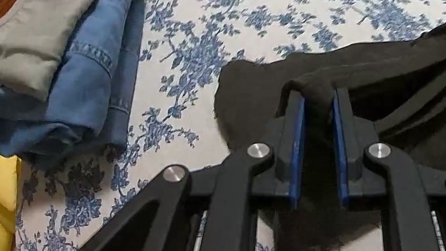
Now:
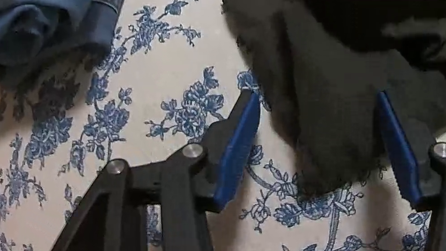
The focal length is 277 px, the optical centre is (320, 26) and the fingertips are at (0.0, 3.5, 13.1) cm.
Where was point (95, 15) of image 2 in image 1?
[111, 119]
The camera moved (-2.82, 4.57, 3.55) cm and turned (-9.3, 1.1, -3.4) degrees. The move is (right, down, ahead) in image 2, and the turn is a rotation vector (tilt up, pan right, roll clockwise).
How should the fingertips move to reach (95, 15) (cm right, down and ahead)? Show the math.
Match in image 1: (111, 119)
Lens distortion: too large to triangulate
Estimated depth ≈ 13.8 cm
Right of the camera ≈ -14.9 cm
Down from the camera ≈ -0.7 cm
From the fingertips = (right, down, depth) − fingertips = (-14.9, -0.7, 13.8) − (0.0, 3.5, 13.1) = (-14.9, -4.2, 0.7) cm
Between the fingers? no
